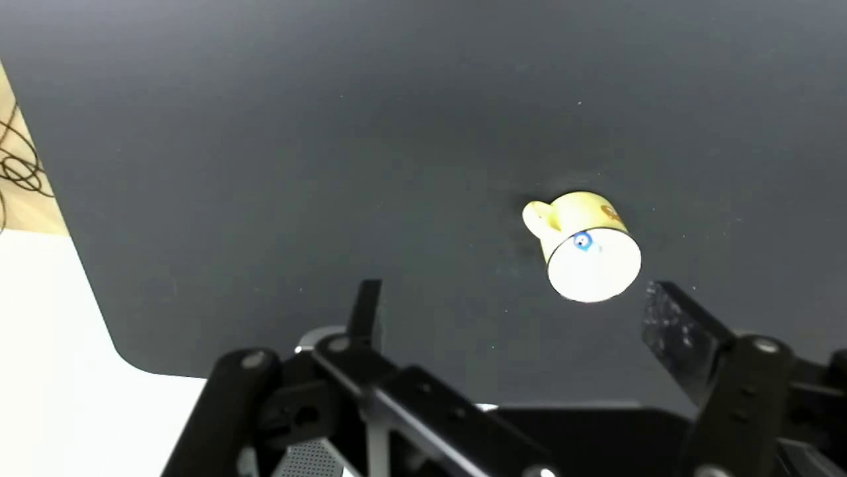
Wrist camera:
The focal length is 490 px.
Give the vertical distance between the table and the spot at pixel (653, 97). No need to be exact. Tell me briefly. It's 0 cm up.
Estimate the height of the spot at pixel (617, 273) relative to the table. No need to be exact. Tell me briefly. It's 10 cm up.
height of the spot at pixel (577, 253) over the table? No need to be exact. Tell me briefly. It's 10 cm up.
